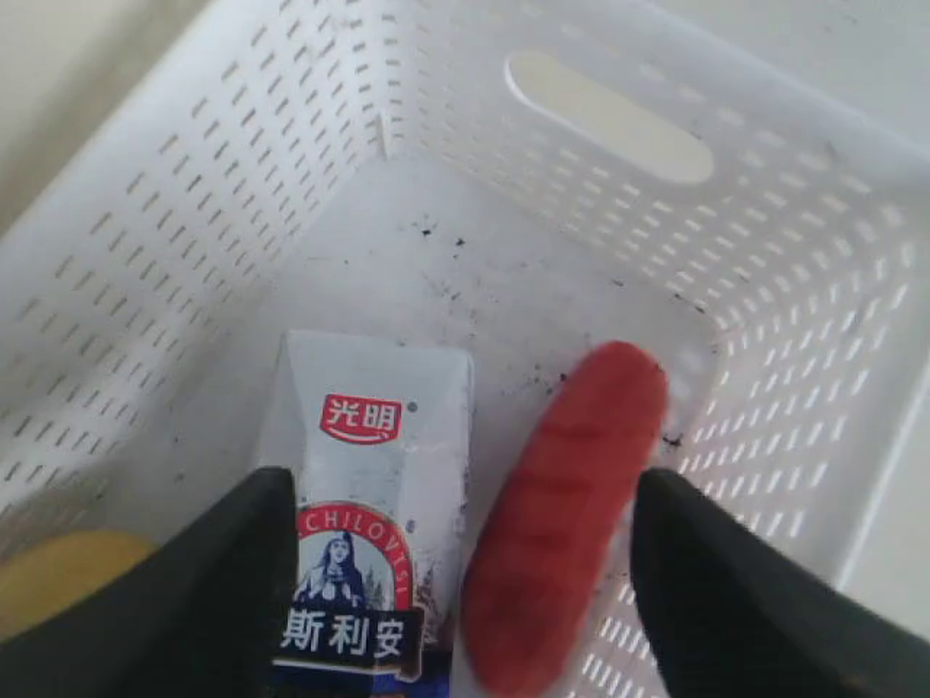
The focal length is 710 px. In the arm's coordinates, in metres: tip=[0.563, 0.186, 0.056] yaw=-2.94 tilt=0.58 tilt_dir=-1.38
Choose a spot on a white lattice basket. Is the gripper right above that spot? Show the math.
White lattice basket: at (259, 195)
Going straight down, the gripper lands at: (464, 513)
Offset right in the picture ~ -0.053 m
Offset up in the picture ~ 0.077 m
Picture right, in the arm's axes = (cos(yaw), sin(yaw)) = (cos(-2.94), sin(-2.94)) = (-0.980, -0.200)
Picture up, in the arm's axes = (-sin(yaw), cos(yaw)) = (0.200, -0.980)
Move = offset right * picture right + offset up * picture up = -0.053 * (-0.980, -0.200) + 0.077 * (0.200, -0.980) = (0.067, -0.065) m
New position = tip + move = (0.563, 0.186) + (0.067, -0.065) = (0.630, 0.121) m
Distance to move = sqrt(0.067**2 + (-0.065)**2) = 0.093 m
Lined up (within 0.02 m)? 0.093 >= 0.02, so no
